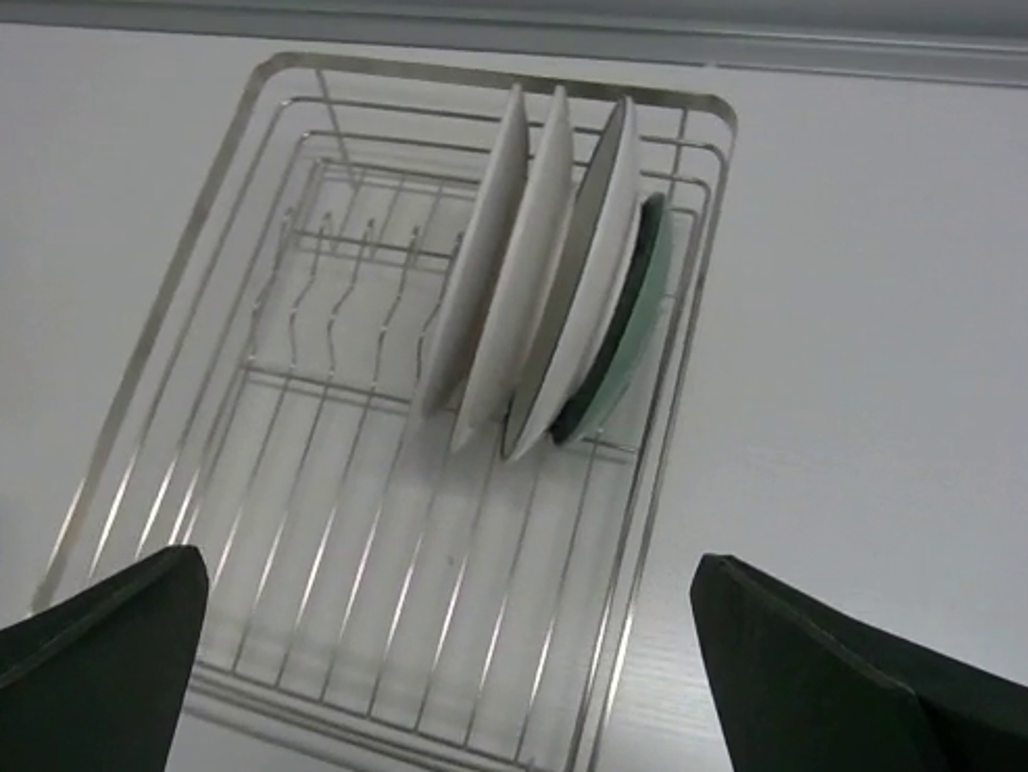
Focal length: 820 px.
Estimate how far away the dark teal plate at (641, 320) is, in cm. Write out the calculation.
True size ≈ 11.9 cm
Opposite edges: (576, 439), (669, 220)
Size in the image = √((669 − 576)² + (439 − 220)²) = 238 px
Distance = focal length × true size / size in the image = 820 × 11.9 / 238 = 41.0 cm
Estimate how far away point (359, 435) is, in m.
0.553
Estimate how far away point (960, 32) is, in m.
0.577
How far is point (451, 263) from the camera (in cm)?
57.9
